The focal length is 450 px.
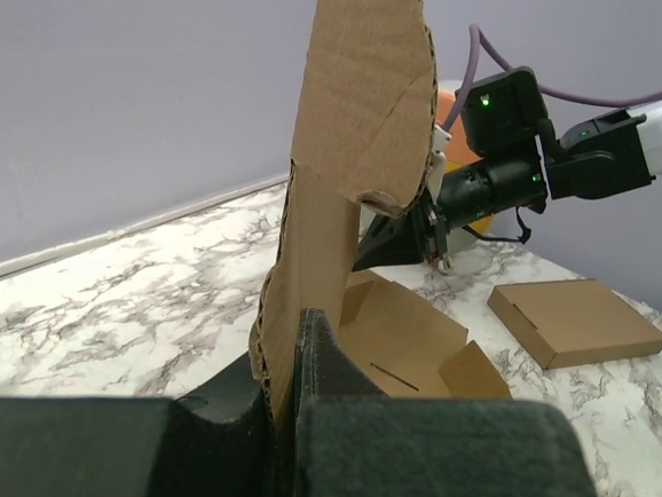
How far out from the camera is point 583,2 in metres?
0.693

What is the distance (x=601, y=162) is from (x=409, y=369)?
267 millimetres

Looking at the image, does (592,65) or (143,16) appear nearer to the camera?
(143,16)

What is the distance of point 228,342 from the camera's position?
1.633 ft

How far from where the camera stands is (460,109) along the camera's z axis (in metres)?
0.411

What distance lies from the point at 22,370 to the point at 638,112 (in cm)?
60.3

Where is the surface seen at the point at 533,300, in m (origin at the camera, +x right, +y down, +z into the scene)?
(0.281, 0.073, 0.625)

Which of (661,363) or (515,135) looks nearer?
(515,135)

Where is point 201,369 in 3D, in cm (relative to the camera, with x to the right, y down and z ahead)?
(-13.5, 12.6, 45.9)

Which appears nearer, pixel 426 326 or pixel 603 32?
pixel 426 326

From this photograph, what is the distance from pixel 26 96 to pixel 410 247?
0.456 m

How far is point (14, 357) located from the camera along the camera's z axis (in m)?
0.429

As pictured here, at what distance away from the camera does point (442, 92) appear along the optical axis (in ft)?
1.938

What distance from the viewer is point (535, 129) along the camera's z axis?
0.401 m

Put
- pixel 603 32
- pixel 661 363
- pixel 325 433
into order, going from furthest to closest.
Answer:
1. pixel 603 32
2. pixel 661 363
3. pixel 325 433

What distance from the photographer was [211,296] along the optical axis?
1.834 ft

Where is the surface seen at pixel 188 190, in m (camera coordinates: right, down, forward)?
(-0.237, -0.096, 0.742)

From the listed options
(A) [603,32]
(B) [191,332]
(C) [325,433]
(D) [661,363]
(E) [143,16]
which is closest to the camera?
(C) [325,433]

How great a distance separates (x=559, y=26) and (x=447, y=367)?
58.4cm

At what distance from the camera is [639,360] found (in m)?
0.607

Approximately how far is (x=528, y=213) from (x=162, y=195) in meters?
0.651

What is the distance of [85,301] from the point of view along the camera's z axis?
20.14 inches

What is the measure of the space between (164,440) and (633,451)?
1.931 feet
